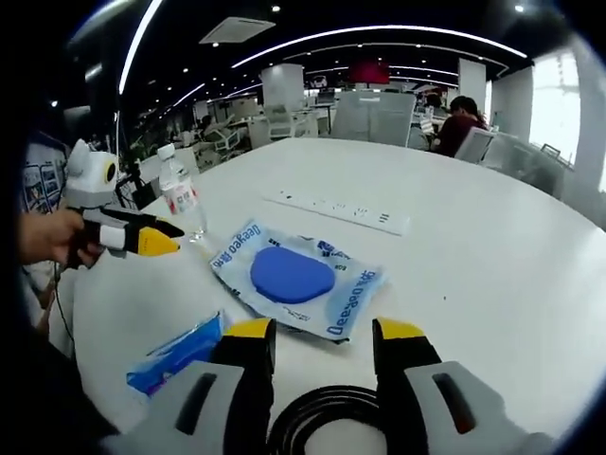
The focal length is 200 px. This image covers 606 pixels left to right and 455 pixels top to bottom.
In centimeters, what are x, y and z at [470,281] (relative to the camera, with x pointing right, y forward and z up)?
(20.5, 21.4, -6.7)

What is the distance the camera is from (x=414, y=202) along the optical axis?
38.4 cm

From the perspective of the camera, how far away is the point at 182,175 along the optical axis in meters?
0.264

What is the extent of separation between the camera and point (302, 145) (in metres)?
0.861

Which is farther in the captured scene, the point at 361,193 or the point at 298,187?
the point at 298,187

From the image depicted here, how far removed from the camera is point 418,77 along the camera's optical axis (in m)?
4.035

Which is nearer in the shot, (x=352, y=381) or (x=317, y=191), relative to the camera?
(x=352, y=381)

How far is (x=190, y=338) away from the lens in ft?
0.428

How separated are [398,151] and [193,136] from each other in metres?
4.440

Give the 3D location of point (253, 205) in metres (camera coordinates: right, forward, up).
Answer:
(-0.147, 0.417, 0.059)

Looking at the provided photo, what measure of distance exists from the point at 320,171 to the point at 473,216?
41.3 cm

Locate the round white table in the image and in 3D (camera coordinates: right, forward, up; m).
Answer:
(492, 246), at (0.304, 0.257, -0.026)

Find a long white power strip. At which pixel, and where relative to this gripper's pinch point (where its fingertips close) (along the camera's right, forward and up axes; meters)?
[337, 209], offset (0.020, 0.248, 0.099)

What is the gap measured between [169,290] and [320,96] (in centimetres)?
405.1

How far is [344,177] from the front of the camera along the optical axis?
0.498 metres

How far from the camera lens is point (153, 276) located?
253mm

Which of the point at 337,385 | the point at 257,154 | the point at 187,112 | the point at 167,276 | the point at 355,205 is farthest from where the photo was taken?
the point at 187,112

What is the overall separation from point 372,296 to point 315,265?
0.262 feet

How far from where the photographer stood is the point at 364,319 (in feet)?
0.642
